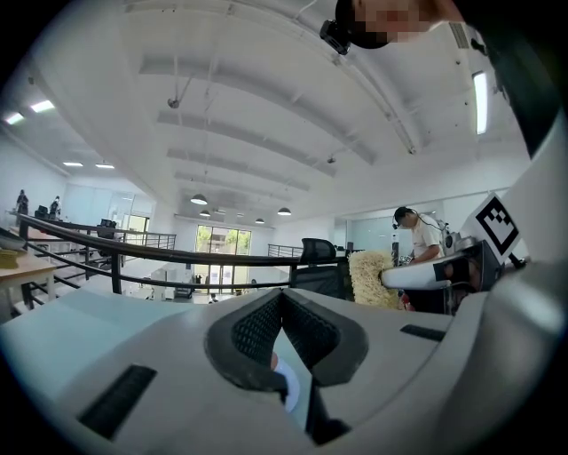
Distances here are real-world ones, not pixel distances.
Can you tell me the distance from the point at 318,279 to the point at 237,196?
6027 millimetres

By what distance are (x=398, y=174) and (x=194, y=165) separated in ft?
19.991

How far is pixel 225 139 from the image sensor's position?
305.8cm

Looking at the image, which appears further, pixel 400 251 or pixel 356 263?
pixel 400 251

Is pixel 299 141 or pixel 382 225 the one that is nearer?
pixel 299 141

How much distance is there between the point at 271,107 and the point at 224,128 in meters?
1.316

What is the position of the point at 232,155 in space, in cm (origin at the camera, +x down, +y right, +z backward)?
(-204.2, -146.5, -372.9)

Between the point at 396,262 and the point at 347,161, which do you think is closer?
the point at 396,262

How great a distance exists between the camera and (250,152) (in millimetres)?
3616

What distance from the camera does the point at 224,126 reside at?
272.1 cm

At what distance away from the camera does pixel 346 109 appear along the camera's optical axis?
77.12 inches

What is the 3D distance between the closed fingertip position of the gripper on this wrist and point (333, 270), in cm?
103.1

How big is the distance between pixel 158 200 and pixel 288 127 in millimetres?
4759

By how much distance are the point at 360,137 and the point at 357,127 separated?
0.350 m

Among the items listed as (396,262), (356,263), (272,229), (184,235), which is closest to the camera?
(356,263)

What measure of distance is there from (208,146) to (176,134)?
3.105 feet

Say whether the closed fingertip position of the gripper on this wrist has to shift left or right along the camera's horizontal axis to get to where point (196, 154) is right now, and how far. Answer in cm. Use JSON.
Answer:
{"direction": "left", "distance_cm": 266.3}

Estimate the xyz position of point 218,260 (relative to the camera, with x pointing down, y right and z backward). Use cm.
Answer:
(27.6, -43.2, -86.1)

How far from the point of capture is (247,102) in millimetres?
2069

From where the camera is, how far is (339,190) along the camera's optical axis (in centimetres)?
431.9

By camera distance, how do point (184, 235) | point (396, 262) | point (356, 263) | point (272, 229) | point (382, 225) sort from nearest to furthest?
point (356, 263), point (396, 262), point (382, 225), point (184, 235), point (272, 229)

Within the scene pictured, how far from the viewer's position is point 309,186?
5.479 metres

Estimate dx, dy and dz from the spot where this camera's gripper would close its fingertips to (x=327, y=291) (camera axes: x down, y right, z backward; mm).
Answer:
(440, 320, -739)

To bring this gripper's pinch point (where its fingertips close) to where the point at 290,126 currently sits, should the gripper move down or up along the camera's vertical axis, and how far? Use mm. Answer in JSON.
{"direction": "up", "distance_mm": 2244}

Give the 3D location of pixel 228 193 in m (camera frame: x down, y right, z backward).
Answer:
(-1.316, -2.439, -5.938)

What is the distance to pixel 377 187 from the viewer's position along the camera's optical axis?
10.336 ft

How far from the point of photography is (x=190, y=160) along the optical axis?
11.404ft
